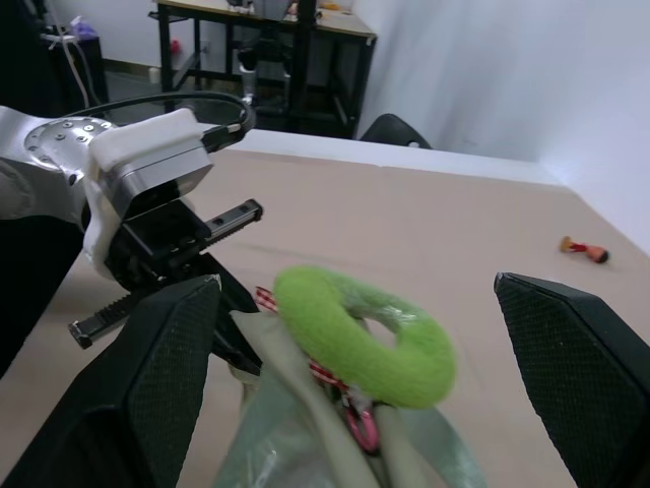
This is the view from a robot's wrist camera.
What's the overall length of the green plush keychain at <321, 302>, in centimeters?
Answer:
7.5
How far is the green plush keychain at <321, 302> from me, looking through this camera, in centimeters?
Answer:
15.3
